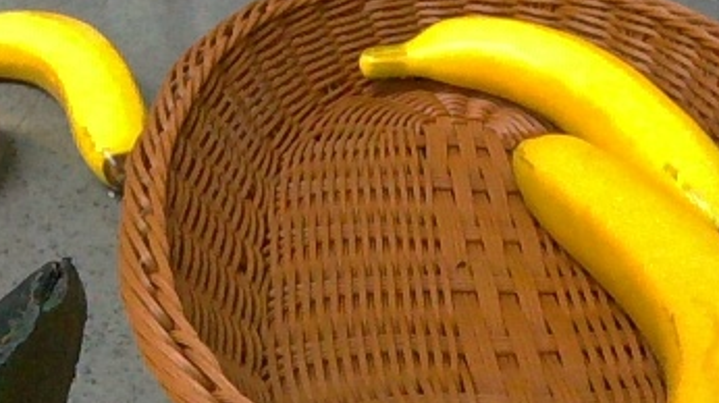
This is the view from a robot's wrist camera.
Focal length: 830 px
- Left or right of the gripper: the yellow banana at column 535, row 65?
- right
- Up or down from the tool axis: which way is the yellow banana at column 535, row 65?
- down
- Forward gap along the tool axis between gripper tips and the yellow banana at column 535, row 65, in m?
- roughly 0.268 metres
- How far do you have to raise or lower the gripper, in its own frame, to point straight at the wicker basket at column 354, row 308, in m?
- down: 0.148 metres
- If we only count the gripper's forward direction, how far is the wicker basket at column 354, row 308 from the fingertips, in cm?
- roughly 14.4 centimetres
